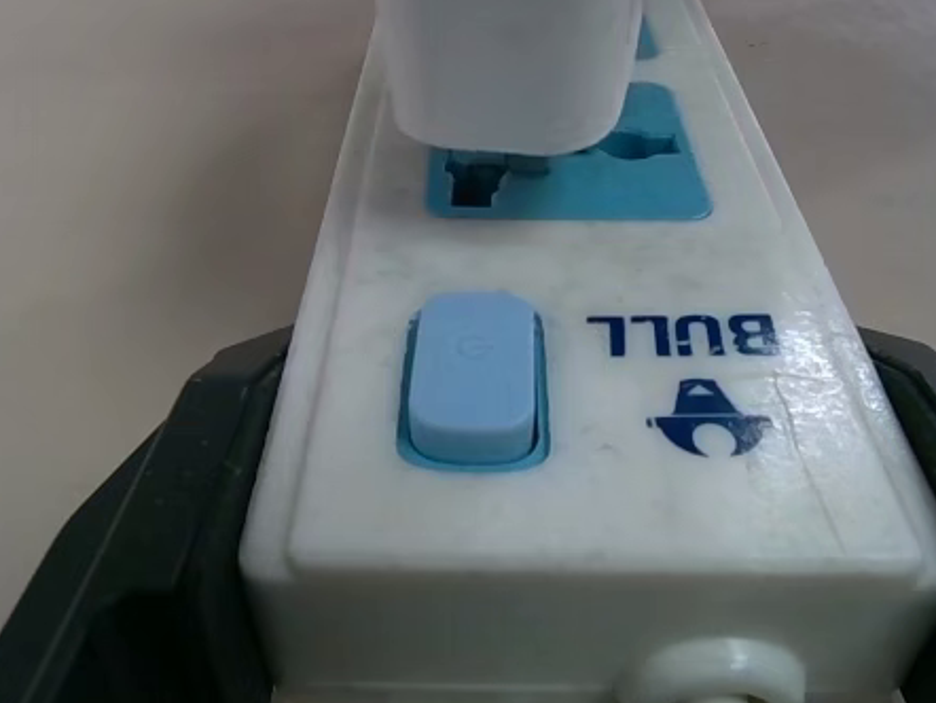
**Question:** what depth is the switch @ <473, 382> at
Use centimeters. Digits only.
**Answer:** 7.3

**Question:** the switch @ <473, 382>, width
Use centimeters. Digits only.
**Answer:** 1.3

